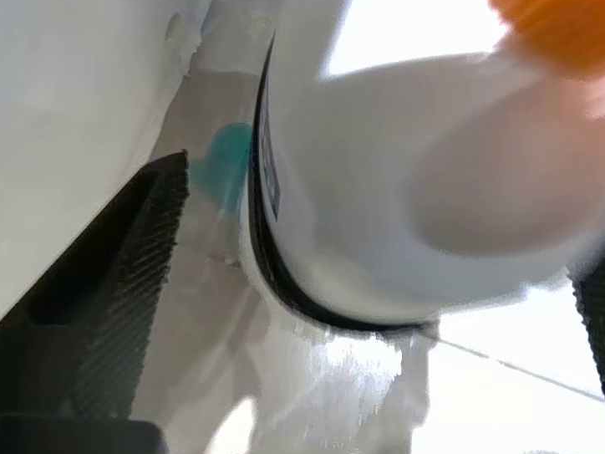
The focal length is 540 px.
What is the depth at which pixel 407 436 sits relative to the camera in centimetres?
29.4

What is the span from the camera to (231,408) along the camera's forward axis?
28.5cm

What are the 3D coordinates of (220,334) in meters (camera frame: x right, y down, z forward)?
(-0.043, 0.056, 0.288)

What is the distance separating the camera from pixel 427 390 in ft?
0.975

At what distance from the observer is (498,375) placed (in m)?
0.301

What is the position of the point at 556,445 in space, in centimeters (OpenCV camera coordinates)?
(14.1, 12.1, 29.7)

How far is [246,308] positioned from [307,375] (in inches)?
1.92

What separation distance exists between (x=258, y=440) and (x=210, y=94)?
0.189 metres

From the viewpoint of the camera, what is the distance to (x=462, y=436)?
0.296 m

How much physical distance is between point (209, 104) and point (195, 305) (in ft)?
0.367

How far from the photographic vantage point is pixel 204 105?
1.001 ft

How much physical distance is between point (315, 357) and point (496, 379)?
4.05 inches

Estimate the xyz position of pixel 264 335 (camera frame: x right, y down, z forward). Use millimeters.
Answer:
(-20, 57, 291)

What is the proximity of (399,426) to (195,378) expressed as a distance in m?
0.112

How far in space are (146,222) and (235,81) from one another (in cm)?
22.6

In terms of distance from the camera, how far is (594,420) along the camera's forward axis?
0.984 feet

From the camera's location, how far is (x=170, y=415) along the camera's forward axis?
28.2 cm

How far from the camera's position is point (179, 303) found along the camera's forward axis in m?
0.288
